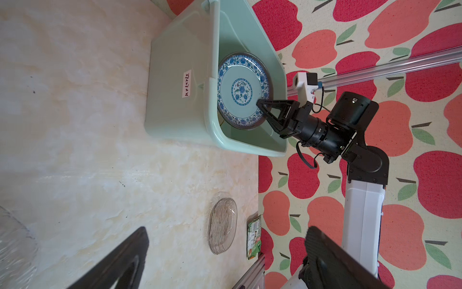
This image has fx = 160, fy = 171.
Input: In the image, does the blue patterned plate at column 244, row 81 appear up or down from the plastic bin at column 217, row 28?
Output: down
Input: Relative to the blue patterned plate at column 244, row 81, is the plastic bin at column 217, row 28 farther from or closer to the camera?
Output: closer
Input: In this photo, is the gripper on the left or the right side of the plastic bin at column 217, row 28?
Output: right
Input: If the blue patterned plate at column 244, row 81 moves right, does it get farther from the gripper?
Output: yes
